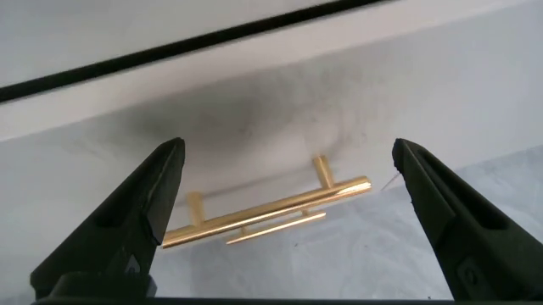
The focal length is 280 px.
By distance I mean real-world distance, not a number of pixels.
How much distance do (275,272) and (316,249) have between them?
110mm

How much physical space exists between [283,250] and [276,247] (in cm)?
1.9

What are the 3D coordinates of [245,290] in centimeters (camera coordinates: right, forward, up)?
(-5.5, 62.9, -32.2)

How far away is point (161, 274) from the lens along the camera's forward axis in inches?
26.03

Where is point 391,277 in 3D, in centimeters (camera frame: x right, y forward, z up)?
(26.7, 60.0, -28.0)

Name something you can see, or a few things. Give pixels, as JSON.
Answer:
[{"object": "handle", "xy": [263, 209]}]

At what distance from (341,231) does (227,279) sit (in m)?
0.290

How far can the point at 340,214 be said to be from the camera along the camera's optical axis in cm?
66.9

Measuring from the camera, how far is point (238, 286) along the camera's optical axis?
63.4 centimetres

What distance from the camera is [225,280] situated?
2.115 ft

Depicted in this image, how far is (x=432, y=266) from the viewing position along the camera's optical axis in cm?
59.7

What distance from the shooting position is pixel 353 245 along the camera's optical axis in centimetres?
63.7

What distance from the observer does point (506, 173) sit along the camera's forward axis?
0.658m

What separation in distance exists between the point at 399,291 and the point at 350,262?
0.113 meters

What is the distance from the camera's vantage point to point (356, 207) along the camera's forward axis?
2.198 ft
